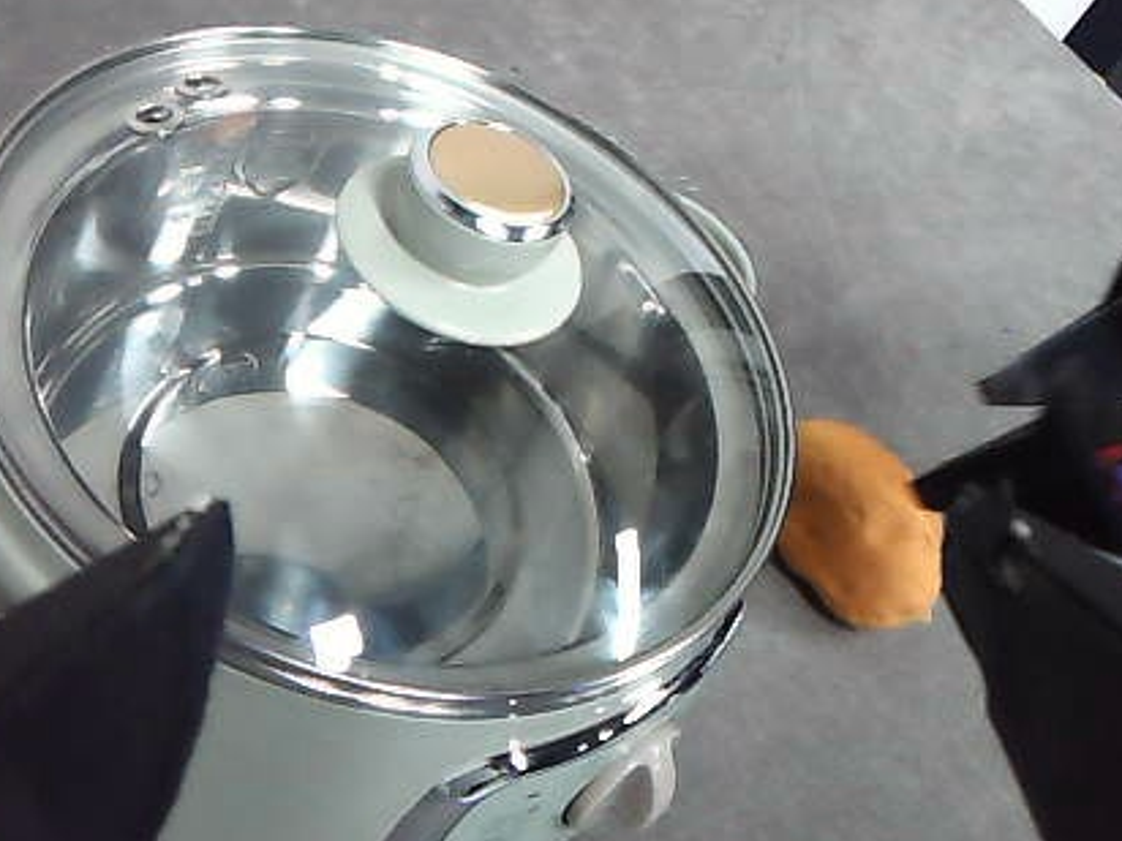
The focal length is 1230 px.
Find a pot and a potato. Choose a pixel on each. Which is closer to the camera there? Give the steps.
Pot: pixel (314, 787), depth ≈ 29.6 cm
Potato: pixel (870, 523), depth ≈ 48.9 cm
Depths: 29.6 < 48.9
Closer to the camera: pot
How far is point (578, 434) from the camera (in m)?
0.43
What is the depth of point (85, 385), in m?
0.39
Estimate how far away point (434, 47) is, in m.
0.68
